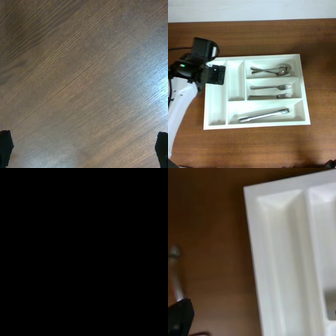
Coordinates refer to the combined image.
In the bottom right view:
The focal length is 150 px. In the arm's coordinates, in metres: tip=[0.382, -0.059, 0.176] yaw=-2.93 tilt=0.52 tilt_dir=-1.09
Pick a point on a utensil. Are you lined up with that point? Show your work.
Utensil: pixel (175, 270)
Spot straight below the gripper: (280, 275)
Gap right in the image ≈ -0.216 m
Gap up in the image ≈ 0.002 m
Image right, in the arm's axes = (cos(yaw), sin(yaw)) = (cos(-2.93), sin(-2.93)) = (-0.978, -0.210)
Image up, in the arm's axes = (-sin(yaw), cos(yaw)) = (0.210, -0.978)
Move = gap right × image right + gap up × image up = -0.216 × (-0.978, -0.210) + 0.002 × (0.210, -0.978) = (0.212, 0.043) m
Target = tip + move = (0.382, -0.059) + (0.212, 0.043) = (0.594, -0.016) m
Length of the move = √(0.212² + 0.043²) = 0.216 m
Lined up (within 0.02 m)? 0.216 ≥ 0.02, so no
